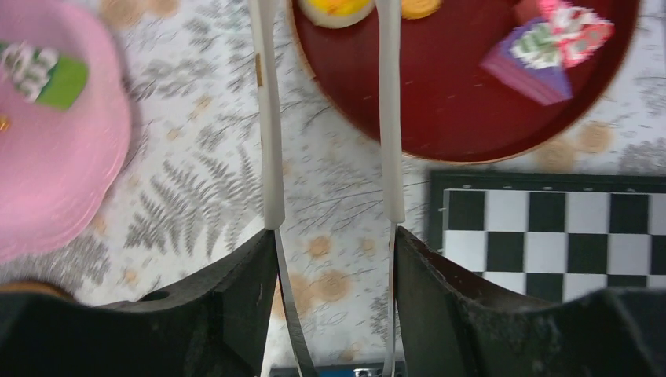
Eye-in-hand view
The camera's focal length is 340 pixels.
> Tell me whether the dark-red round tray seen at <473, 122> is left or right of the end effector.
I'm going with right.
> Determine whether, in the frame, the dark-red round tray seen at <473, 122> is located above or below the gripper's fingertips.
In the frame, the dark-red round tray seen at <473, 122> is above the gripper's fingertips.
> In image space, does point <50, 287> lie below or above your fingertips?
In the picture, point <50, 287> is below the fingertips.
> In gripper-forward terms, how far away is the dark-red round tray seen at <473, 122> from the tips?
Close to 0.166 m.
